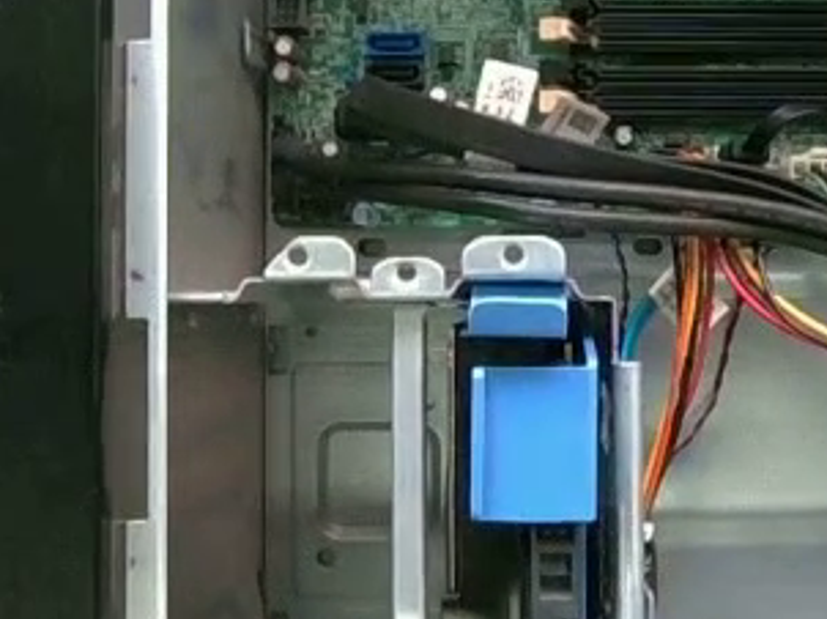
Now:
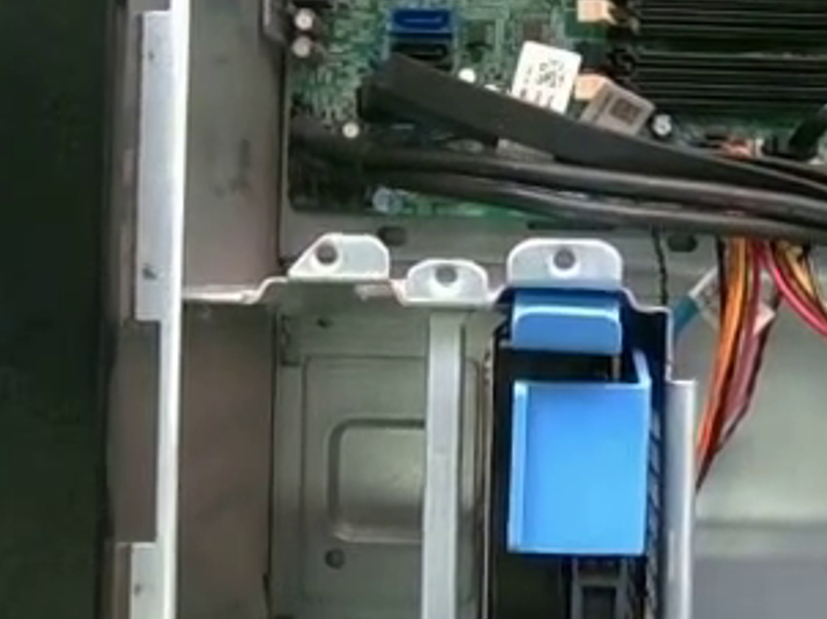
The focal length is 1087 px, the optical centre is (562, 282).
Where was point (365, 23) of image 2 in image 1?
[341, 47]
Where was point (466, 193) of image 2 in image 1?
[439, 203]
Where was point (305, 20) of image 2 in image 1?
[284, 46]
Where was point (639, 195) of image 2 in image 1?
[598, 200]
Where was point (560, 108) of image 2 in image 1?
[519, 120]
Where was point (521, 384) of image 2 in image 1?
[479, 370]
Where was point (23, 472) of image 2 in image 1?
[27, 457]
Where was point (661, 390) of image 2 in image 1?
[608, 371]
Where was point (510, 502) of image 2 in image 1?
[471, 477]
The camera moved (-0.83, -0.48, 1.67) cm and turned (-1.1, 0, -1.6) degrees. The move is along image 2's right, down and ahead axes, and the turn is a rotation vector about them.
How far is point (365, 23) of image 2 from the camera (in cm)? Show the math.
Same point in image 1: (341, 47)
Lens distortion: small
With the camera's turn undone = (341, 47) rotated by (1.1, 0, 1.6) degrees = (347, 19)
Parallax in x = 347 - 365 = -18 px
Pixels from centre = 347 - 562 = -215 px
Depth = (focal length · move right - pixels from centre · move ahead) / parallax = (1087 · (-0.83) - (-215) · 1.67) / (-18) = (-902.21 - (-359.05)) / (-18) = -543.16 / (-18) = 30.2 cm
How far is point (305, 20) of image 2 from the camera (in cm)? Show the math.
Same point in image 1: (284, 46)
Lens distortion: small
With the camera's turn undone = (284, 46) rotated by (1.1, 0, 1.6) degrees = (290, 16)
Parallax in x = 290 - 305 = -15 px
Pixels from centre = 290 - 562 = -272 px
Depth = (focal length · move right - pixels from centre · move ahead) / parallax = (1087 · (-0.83) - (-272) · 1.67) / (-15) = (-902.21 - (-454.24)) / (-15) = -447.97 / (-15) = 29.9 cm
